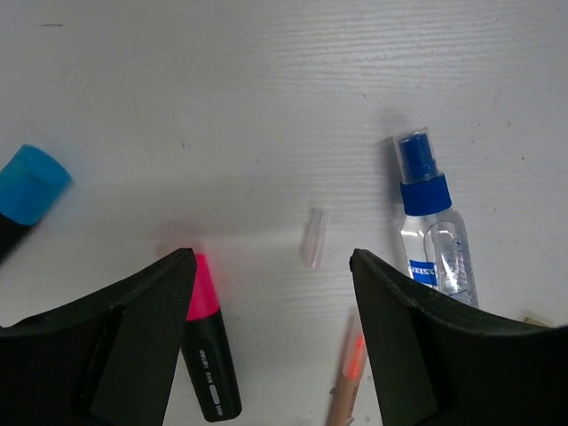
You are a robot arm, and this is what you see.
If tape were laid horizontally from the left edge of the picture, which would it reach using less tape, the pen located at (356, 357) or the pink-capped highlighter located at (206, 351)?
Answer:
the pink-capped highlighter
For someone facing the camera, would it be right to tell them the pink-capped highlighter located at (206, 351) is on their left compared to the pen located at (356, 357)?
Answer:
no
